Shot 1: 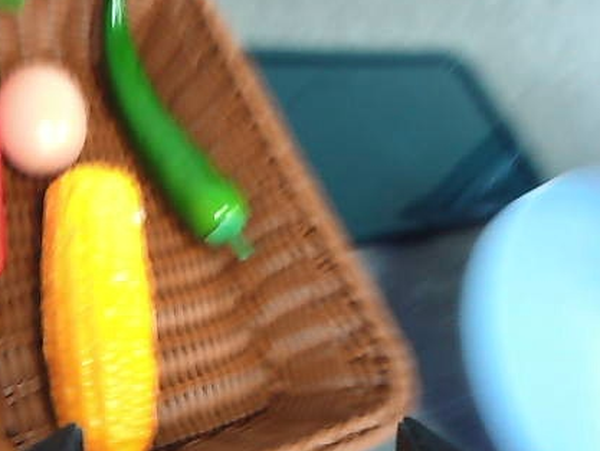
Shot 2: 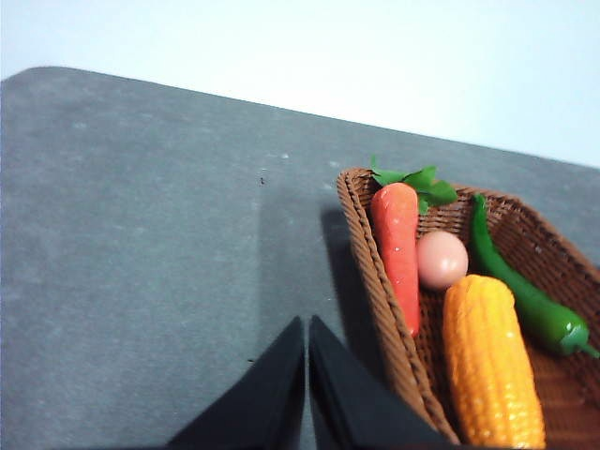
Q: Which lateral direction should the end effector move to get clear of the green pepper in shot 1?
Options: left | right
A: right
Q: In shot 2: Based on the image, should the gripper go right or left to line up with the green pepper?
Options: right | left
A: right
